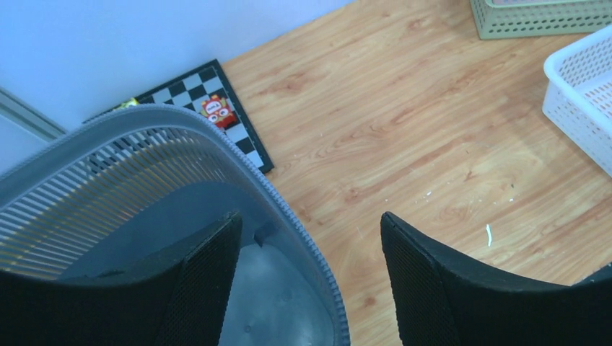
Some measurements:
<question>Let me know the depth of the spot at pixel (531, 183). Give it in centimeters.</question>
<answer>about 49.7 cm</answer>
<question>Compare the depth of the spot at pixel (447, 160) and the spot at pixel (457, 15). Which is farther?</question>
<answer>the spot at pixel (457, 15)</answer>
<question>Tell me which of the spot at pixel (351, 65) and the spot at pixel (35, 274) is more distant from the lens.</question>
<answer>the spot at pixel (351, 65)</answer>
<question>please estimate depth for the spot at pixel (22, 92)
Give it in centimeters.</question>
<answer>about 56.6 cm</answer>
